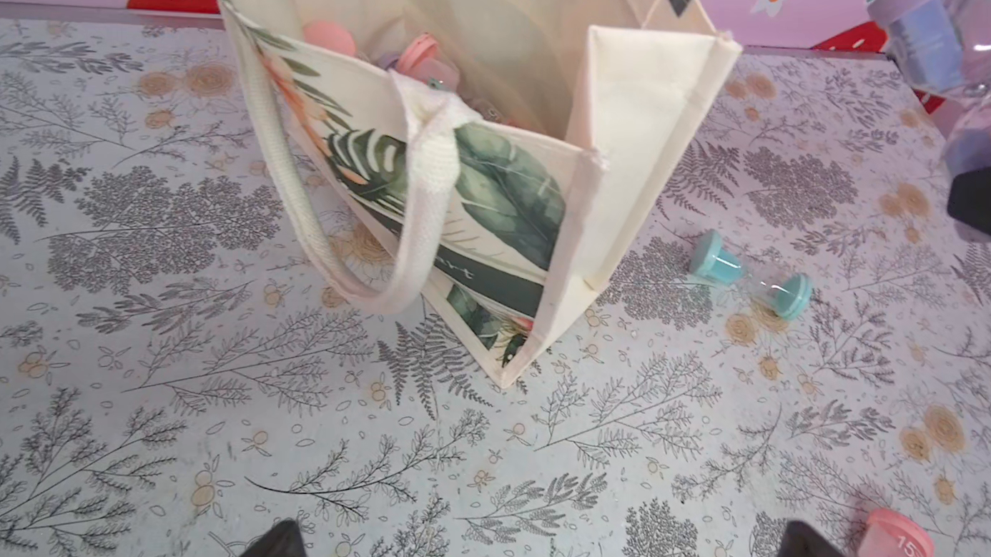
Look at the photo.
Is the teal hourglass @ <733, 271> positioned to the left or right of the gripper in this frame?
right

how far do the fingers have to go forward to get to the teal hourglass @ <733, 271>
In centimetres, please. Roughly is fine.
approximately 32 centimetres

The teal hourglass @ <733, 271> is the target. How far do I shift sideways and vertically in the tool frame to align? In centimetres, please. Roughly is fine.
17 centimetres to the right, then 11 centimetres down

